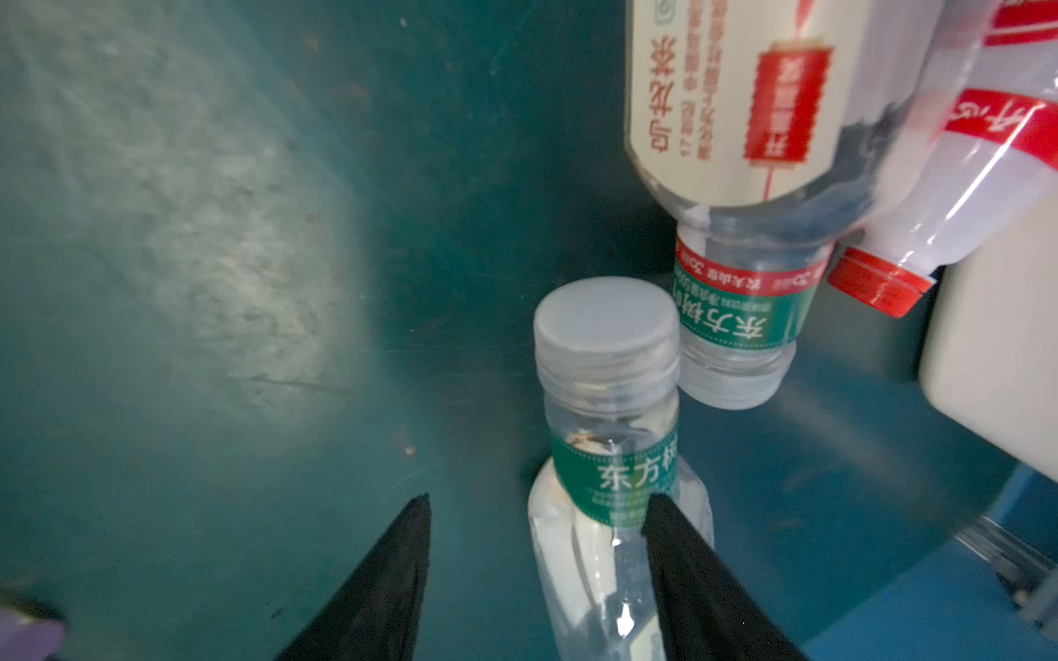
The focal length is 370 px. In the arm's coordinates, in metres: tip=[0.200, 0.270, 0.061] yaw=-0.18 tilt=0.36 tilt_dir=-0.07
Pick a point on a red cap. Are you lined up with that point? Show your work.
Red cap: at (879, 283)
Spot straight below the gripper: (479, 400)
Gap right in the image ≈ 0.168 m
Gap up in the image ≈ 0.028 m
Image right, in the arm's axes = (cos(yaw), sin(yaw)) = (cos(-0.18), sin(-0.18)) = (0.984, -0.179)
Image up, in the arm's axes = (-sin(yaw), cos(yaw)) = (0.179, 0.984)
Move = gap right · image right + gap up · image up = 0.168 · (0.984, -0.179) + 0.028 · (0.179, 0.984) = (0.170, -0.003) m
New position = tip + move = (0.200, 0.270) + (0.170, -0.003) = (0.370, 0.267) m
Length of the move = √(0.170² + (-0.003)²) = 0.170 m
Lined up (within 0.02 m)? 0.170 ≥ 0.02, so no
